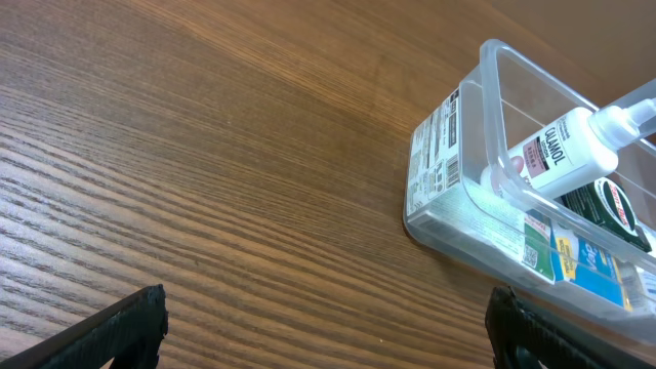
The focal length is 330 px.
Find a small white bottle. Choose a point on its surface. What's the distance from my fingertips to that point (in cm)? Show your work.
Where the fingertips would meet: pixel (325, 302), depth ≈ 9.5 cm
Small white bottle: pixel (566, 155), depth ≈ 23.2 cm
Ahead = object depth - fingertip depth = 23.2 - 9.5 = 13.7 cm
Right of the fingertips ≈ 16.8 cm
Down from the fingertips ≈ -5.5 cm
Total distance = sqrt(ahead^2 + right^2 + down^2) = sqrt(13.7^2 + 16.8^2 + (-5.5)^2) = 22.4 cm
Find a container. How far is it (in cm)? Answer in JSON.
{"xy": [499, 234], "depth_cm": 23.4}
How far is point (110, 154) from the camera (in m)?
0.18
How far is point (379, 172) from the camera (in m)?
0.26
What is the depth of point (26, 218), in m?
0.15
